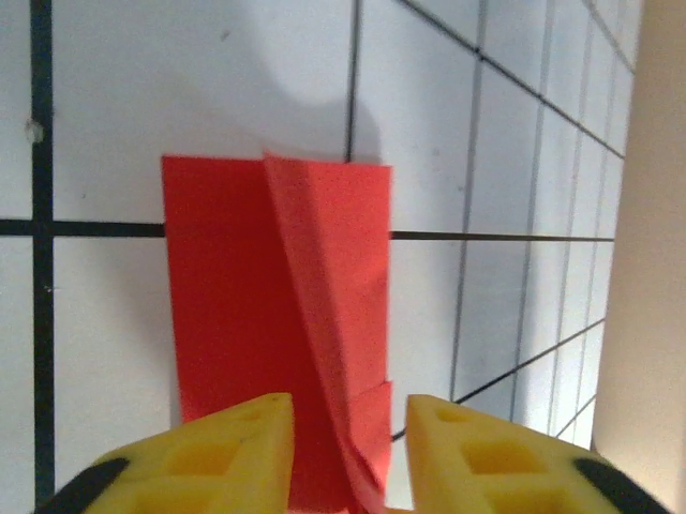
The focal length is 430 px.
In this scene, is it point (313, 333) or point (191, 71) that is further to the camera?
point (313, 333)

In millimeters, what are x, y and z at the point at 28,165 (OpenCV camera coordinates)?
(-68, -21, 92)

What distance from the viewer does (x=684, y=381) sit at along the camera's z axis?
53.3 centimetres

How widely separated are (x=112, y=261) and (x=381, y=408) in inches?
5.31

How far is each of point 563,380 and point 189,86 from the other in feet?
1.442

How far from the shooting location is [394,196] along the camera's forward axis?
7.41 inches

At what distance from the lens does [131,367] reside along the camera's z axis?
11.3 centimetres

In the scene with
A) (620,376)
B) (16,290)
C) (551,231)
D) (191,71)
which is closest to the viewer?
(16,290)

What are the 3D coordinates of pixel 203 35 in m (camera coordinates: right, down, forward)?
(-0.038, -0.062, 0.117)

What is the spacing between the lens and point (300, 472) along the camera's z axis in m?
0.163

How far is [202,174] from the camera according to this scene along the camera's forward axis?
0.121 m

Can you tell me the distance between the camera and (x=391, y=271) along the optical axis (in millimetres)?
192

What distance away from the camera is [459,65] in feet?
0.709

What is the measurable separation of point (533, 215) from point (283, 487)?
0.948ft

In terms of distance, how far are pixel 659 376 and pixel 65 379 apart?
0.668 meters

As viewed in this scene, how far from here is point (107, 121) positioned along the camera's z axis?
10.2 centimetres

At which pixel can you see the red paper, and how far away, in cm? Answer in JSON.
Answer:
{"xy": [267, 322], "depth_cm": 14.3}

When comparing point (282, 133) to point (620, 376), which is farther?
point (620, 376)
